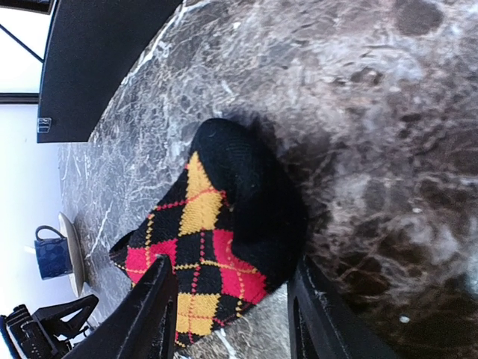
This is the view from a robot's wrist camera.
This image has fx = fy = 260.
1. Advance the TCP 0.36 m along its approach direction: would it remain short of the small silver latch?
No
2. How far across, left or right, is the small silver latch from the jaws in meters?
0.215 m left
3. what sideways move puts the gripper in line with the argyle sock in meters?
0.002 m left
